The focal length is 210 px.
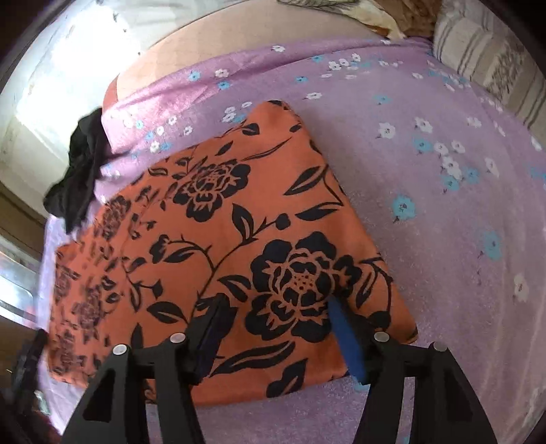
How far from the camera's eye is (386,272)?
0.094m

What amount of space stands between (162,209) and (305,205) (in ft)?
0.451

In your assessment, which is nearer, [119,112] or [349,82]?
[349,82]

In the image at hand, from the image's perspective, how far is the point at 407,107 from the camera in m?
0.179

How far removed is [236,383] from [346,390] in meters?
0.066

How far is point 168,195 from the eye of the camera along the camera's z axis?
192 mm

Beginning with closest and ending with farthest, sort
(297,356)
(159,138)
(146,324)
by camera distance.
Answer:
(297,356), (146,324), (159,138)

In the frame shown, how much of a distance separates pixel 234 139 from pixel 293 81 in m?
0.180

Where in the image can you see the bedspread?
(443, 204)

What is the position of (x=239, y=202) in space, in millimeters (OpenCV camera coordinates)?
(-28, -29, 154)

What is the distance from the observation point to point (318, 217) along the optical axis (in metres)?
0.120

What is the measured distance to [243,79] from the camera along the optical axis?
1.017 feet

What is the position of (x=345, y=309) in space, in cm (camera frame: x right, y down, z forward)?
(3.2, 3.2, 9.2)

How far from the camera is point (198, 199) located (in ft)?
0.550

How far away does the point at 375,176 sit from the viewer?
160 millimetres

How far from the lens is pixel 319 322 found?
104mm

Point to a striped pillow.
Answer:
[484, 57]

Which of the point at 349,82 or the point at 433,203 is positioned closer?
the point at 433,203

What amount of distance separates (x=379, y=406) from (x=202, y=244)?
5.62 inches
